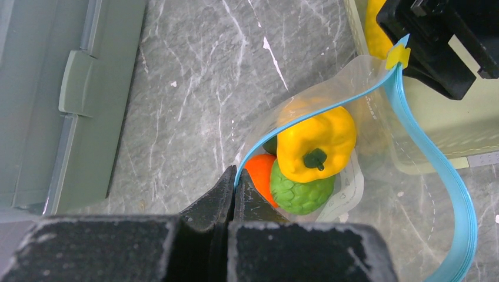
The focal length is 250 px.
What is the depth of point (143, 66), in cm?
48.1
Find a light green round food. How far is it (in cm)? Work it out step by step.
Location: (300, 198)
Opposite edges: (270, 183), (327, 198)
Span in pixels = sqrt((327 - 270)^2 + (198 - 183)^2) = 59 px
Actual span ≈ 6.0 cm
Distance = focal length * actual span / span in pixels = 250 * 6.0 / 59 = 25.4 cm
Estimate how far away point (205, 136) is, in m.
0.43
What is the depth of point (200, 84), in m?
0.44
